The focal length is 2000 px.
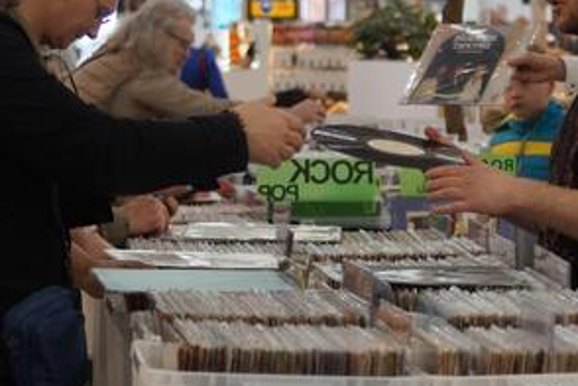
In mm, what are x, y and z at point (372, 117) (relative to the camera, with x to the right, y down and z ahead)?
(372, -337, 8919)

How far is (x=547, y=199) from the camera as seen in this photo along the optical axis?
138 inches

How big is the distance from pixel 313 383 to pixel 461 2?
4.94m

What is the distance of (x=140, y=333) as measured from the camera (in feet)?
9.77

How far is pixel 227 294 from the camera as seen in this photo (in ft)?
10.9

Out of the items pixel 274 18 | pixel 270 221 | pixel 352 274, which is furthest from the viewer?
pixel 274 18

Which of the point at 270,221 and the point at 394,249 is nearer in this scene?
the point at 394,249

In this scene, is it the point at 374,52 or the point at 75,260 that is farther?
the point at 374,52

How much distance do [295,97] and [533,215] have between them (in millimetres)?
694

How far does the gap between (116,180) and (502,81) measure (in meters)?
2.28

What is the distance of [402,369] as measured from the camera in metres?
2.82

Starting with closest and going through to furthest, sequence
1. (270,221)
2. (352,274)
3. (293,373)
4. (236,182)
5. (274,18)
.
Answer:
(293,373) < (352,274) < (270,221) < (236,182) < (274,18)

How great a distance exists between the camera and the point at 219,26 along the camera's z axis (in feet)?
146

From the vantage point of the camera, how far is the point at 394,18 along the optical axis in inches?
402

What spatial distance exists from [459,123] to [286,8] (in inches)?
654

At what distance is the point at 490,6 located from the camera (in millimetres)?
26137

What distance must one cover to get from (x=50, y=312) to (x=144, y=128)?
1.03 feet

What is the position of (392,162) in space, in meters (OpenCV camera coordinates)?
(0.19, -0.06, 3.64)

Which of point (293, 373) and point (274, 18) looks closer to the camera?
point (293, 373)

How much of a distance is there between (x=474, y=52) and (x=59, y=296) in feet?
6.57

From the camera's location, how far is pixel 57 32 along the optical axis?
15.1 feet

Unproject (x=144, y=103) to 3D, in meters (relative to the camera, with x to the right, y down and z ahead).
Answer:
(-0.54, -0.33, 7.49)

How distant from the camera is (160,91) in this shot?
7.48 metres
